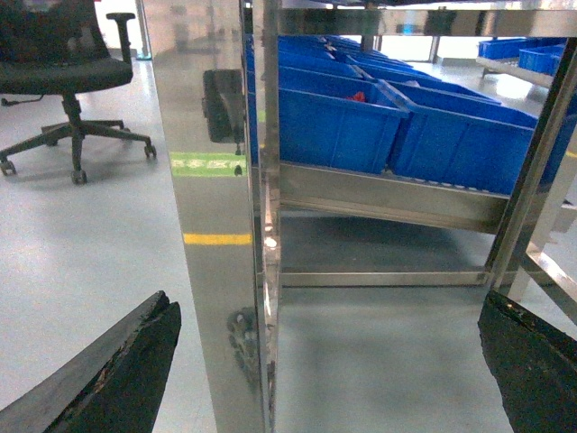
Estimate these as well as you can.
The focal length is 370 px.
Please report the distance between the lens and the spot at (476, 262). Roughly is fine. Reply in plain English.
In this image, the depth of the spot at (476, 262) is roughly 109 cm.
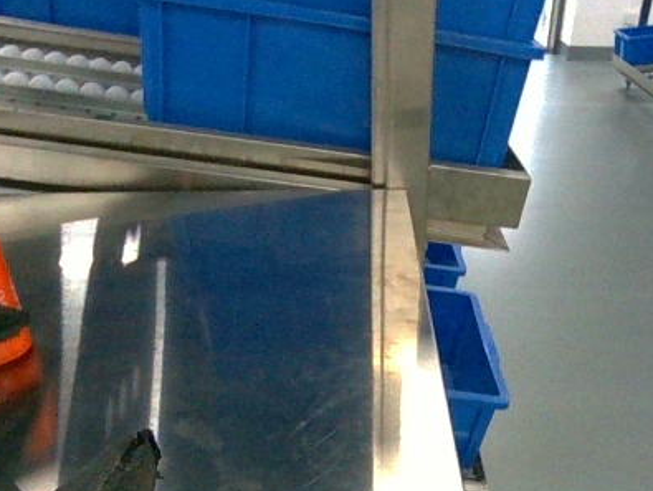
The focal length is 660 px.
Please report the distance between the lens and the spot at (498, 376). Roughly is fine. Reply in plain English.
In this image, the depth of the spot at (498, 376) is roughly 108 cm.
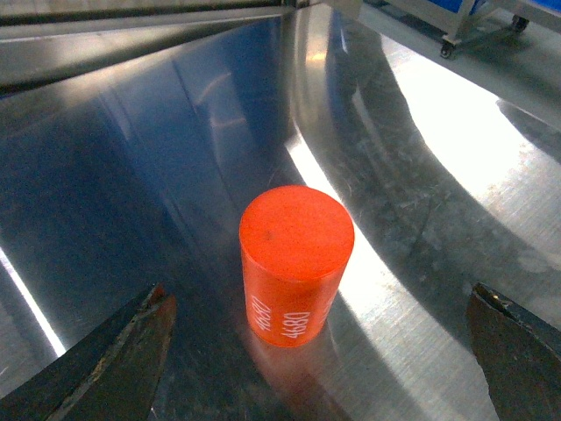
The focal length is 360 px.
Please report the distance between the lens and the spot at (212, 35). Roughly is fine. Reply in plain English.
In this image, the depth of the spot at (212, 35) is roughly 42 cm.
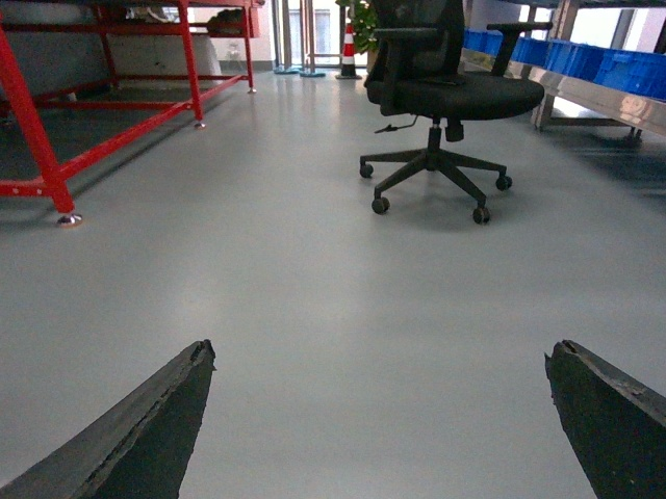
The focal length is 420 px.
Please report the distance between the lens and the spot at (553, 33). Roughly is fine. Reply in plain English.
In this image, the depth of the spot at (553, 33) is roughly 234 cm.
